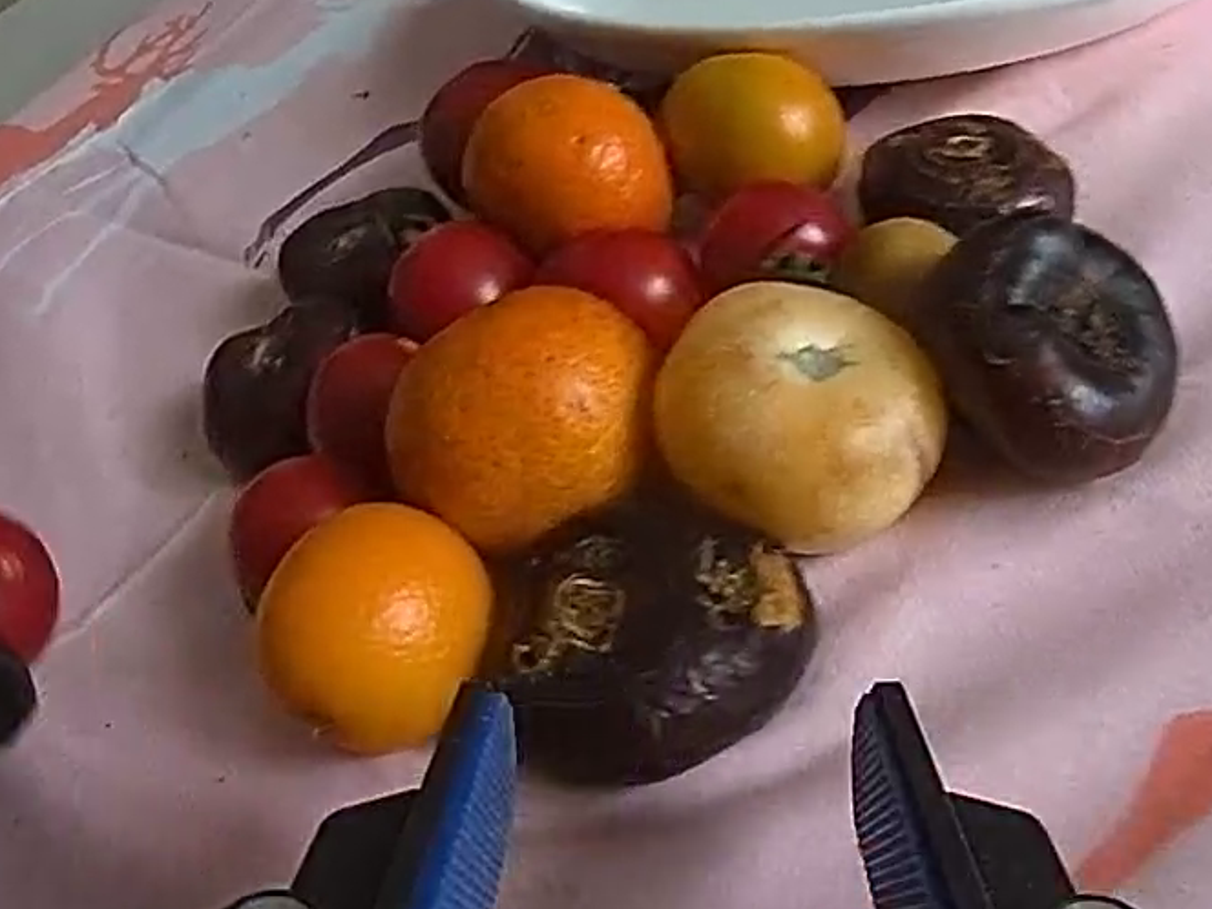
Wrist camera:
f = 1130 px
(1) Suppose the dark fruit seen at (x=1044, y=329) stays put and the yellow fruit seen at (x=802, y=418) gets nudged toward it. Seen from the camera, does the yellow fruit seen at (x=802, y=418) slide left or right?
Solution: right
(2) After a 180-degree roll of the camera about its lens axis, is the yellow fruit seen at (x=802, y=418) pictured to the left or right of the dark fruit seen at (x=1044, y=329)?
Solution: right
